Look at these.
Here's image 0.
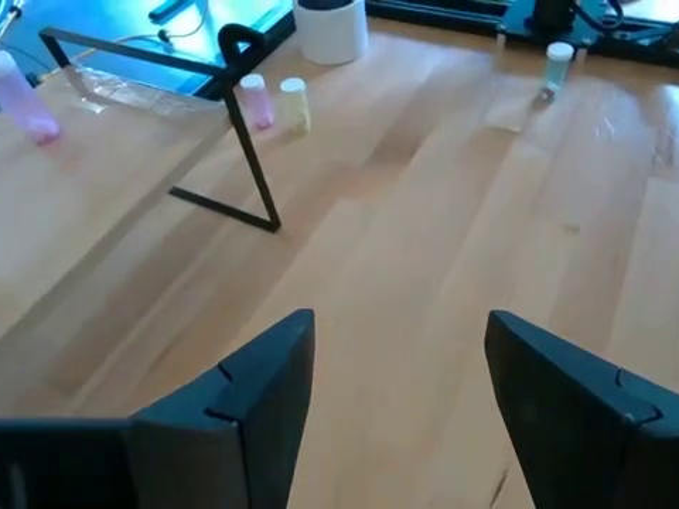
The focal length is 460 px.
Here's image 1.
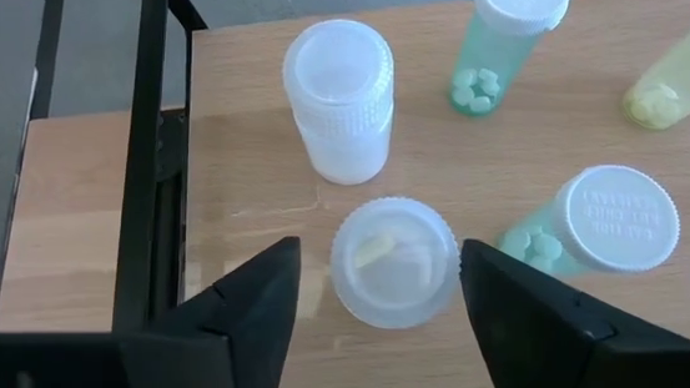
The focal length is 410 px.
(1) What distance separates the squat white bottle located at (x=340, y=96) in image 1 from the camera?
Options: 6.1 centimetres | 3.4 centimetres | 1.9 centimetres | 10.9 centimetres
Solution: 10.9 centimetres
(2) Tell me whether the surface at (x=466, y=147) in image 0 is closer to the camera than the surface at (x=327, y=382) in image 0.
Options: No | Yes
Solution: No
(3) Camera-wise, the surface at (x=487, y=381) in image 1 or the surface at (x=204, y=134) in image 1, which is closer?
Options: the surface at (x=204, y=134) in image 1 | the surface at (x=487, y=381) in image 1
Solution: the surface at (x=487, y=381) in image 1
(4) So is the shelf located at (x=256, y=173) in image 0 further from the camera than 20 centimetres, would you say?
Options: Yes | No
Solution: Yes
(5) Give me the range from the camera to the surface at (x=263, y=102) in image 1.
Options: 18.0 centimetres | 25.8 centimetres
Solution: 18.0 centimetres
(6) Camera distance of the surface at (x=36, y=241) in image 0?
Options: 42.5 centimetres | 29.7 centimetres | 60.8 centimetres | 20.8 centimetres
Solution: 29.7 centimetres
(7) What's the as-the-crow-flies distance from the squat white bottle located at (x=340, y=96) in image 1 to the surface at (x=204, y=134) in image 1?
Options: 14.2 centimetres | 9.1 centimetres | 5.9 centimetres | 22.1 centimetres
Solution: 9.1 centimetres
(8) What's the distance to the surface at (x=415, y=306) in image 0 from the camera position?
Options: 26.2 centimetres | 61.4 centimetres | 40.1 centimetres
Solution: 40.1 centimetres
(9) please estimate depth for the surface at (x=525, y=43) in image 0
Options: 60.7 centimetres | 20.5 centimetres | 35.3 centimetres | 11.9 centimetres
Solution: 60.7 centimetres
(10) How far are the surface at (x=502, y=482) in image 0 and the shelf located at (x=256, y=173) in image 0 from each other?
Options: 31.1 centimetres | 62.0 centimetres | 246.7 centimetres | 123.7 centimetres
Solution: 31.1 centimetres
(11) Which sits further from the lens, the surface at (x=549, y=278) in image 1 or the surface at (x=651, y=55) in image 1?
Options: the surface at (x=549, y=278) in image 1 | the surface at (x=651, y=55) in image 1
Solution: the surface at (x=651, y=55) in image 1
